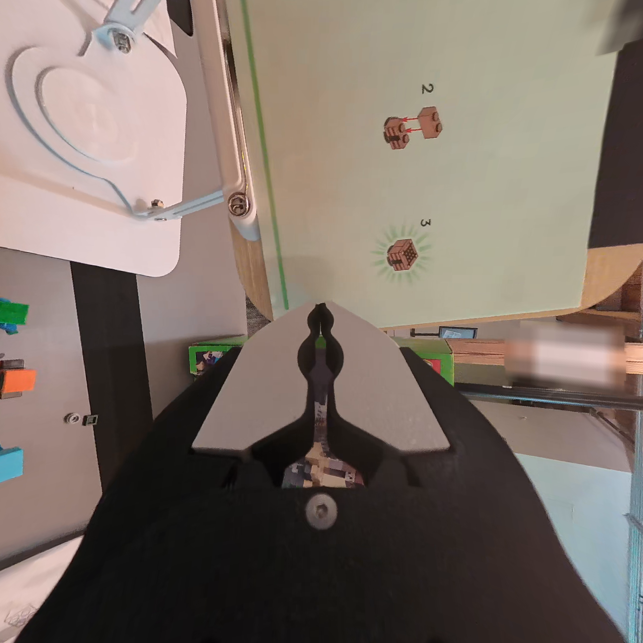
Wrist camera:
(1) Please tell me whether the spot at [277, 563] or the spot at [606, 438] is farther from the camera.
Solution: spot at [606, 438]
(2) Check whether the distance from the camera to the spot at [110, 479] is below 120 millimeters.
Solution: No
(3) Tell me whether the spot at [106, 16] is closer to the camera than the spot at [597, 552].
Solution: Yes
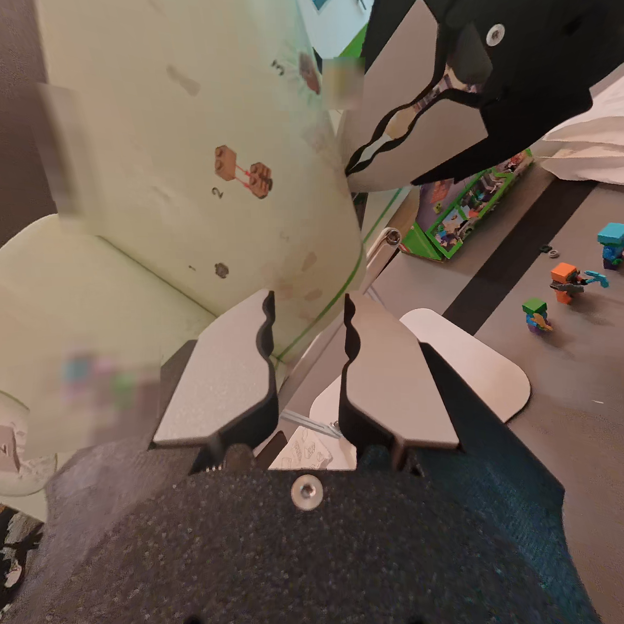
(4) Please tell me whether the spot at [204, 427] or the spot at [565, 135] is farther from the camera.
Solution: spot at [565, 135]
(5) Check whether the distance from the camera to the spot at [586, 109] is below 75 millimeters.
Solution: No
(6) Tell me whether the spot at [154, 168] is closer to the camera than the spot at [511, 413].
Solution: Yes
